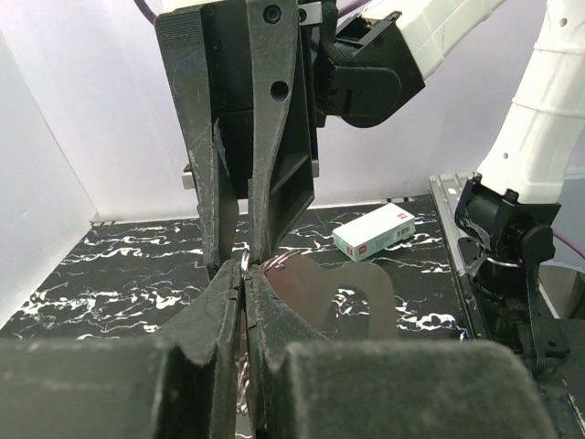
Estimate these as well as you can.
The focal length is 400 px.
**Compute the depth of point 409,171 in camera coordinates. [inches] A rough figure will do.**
30 in

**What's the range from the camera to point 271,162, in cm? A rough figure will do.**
16 cm

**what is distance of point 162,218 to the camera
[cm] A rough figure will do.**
84 cm

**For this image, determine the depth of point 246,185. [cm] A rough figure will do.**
22 cm

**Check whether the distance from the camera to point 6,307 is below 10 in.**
no

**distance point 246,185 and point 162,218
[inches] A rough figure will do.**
27 in

